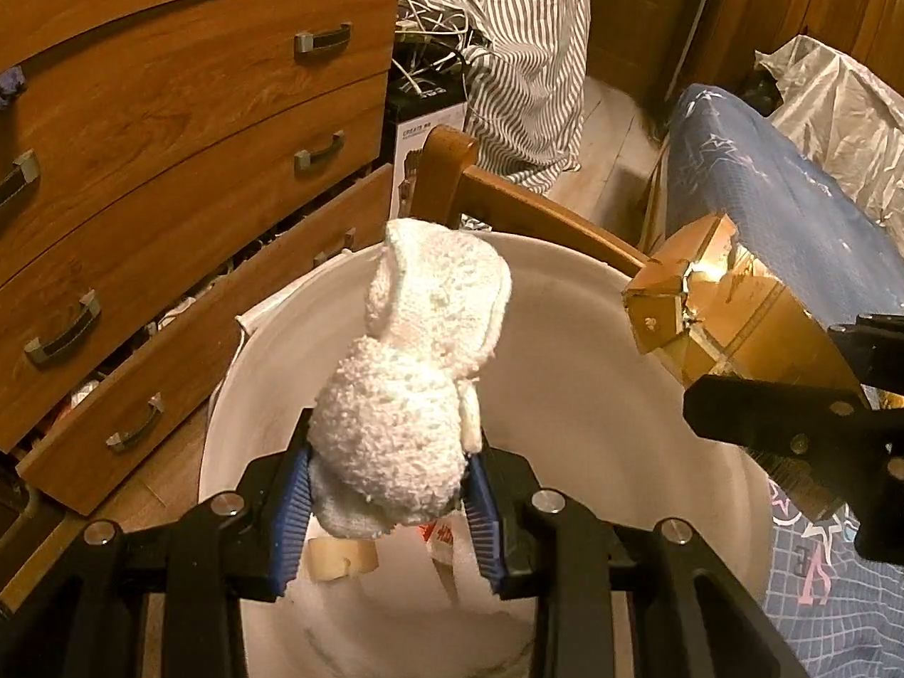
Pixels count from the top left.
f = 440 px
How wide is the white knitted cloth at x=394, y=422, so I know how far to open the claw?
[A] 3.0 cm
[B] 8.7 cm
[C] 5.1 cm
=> [A] 3.0 cm
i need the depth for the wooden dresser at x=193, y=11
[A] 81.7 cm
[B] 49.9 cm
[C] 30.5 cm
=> [C] 30.5 cm
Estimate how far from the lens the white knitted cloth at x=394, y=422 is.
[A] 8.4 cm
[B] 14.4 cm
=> [A] 8.4 cm
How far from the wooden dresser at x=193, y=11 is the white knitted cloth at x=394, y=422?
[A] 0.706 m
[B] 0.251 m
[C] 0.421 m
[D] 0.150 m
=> [C] 0.421 m
